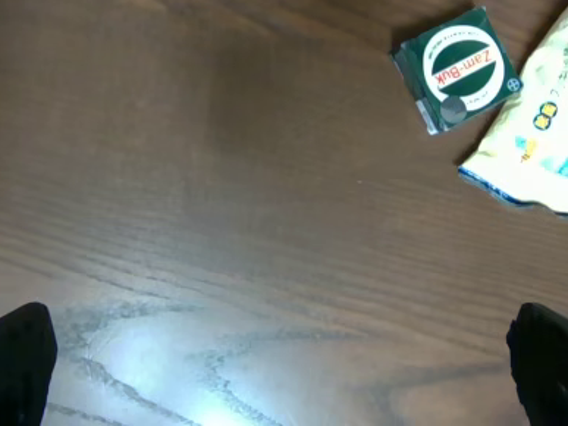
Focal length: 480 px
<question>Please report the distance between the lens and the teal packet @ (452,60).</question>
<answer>Approximately 304 millimeters.</answer>
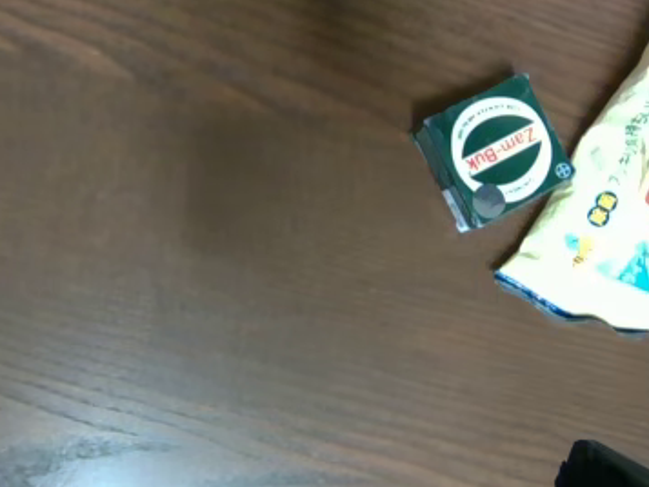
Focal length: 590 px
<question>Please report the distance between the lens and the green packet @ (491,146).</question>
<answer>Approximately 306 millimeters.</answer>
